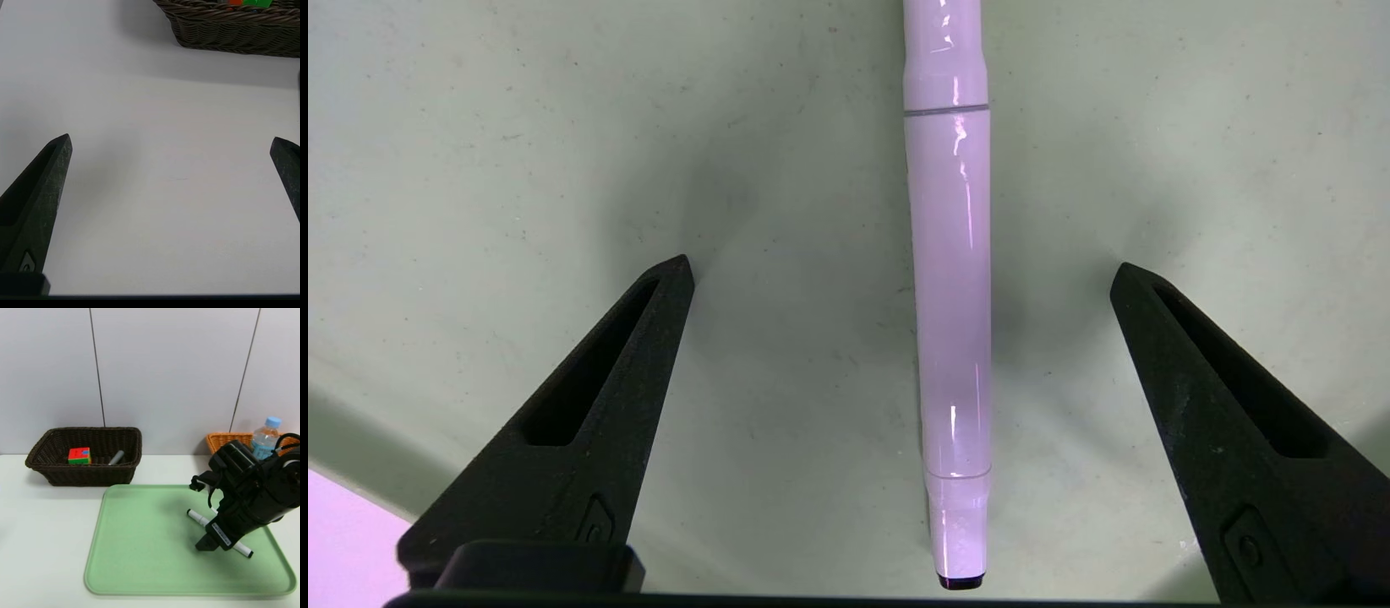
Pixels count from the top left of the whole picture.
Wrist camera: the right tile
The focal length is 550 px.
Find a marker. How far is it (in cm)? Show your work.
Position in the image: (948, 296)
Edges: (914, 295), (991, 294)
Size in pixels = √((991 − 914)² + (295 − 294)²) = 77 px
Real size ≈ 1.5 cm
Distance from the camera = focal length × real size / size in pixels = 550 × 1.5 / 77 = 10.7 cm
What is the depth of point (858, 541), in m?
0.137
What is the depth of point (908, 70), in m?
0.093
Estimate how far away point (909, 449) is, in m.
0.127
